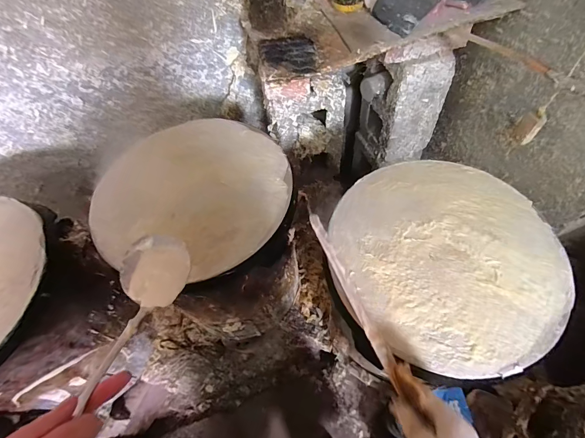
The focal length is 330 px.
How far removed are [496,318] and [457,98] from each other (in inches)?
34.00

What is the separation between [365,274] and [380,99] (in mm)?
664

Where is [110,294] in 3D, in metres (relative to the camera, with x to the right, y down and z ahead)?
(-0.418, 0.173, 0.783)

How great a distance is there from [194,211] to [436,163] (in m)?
0.484

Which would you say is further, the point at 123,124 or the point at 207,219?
the point at 123,124

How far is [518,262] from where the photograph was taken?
20.05 inches

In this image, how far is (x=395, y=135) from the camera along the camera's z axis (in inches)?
40.84

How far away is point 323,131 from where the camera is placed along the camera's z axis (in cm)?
93.4

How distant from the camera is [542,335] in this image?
458 mm

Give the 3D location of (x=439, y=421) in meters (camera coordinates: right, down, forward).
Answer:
(0.165, 0.225, 0.365)

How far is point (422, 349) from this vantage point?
1.519 ft

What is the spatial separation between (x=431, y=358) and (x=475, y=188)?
31.5cm

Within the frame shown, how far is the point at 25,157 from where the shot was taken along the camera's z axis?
97.7 centimetres

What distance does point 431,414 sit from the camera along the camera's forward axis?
1.226ft

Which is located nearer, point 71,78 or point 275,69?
point 275,69

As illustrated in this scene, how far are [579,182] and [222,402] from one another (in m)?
1.330

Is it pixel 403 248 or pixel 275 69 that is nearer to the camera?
pixel 403 248

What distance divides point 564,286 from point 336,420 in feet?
3.097

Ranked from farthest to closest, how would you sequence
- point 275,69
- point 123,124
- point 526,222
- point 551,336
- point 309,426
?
point 309,426
point 123,124
point 275,69
point 526,222
point 551,336

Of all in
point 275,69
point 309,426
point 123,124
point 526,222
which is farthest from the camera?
point 309,426

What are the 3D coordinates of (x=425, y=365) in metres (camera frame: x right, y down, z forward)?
(0.187, 0.204, 0.454)

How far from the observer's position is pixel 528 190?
0.912m

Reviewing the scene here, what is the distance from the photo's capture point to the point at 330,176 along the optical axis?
115.6 centimetres
